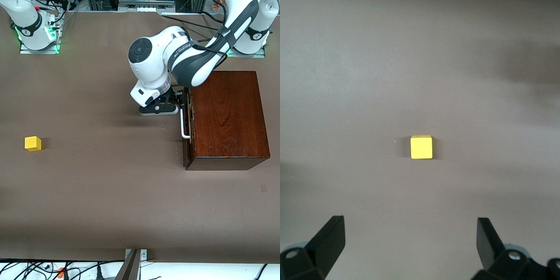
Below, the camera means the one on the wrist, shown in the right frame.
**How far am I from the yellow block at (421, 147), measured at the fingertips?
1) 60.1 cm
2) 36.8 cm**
2

